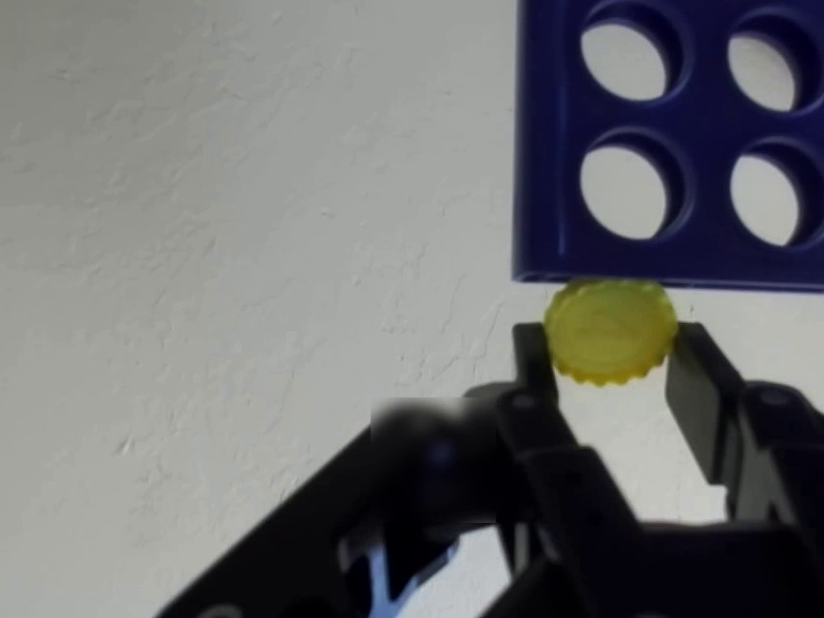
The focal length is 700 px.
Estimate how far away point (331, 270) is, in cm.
28.5
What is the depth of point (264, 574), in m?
0.085
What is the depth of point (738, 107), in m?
0.159
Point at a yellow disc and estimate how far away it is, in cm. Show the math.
Pixel: (610, 317)
Edges: (546, 332), (675, 332)
Apparent size = 675 − 546 = 129 px
True size ≈ 3.0 cm
Depth = focal length × true size / apparent size = 700 × 3.0 / 129 = 16.3 cm
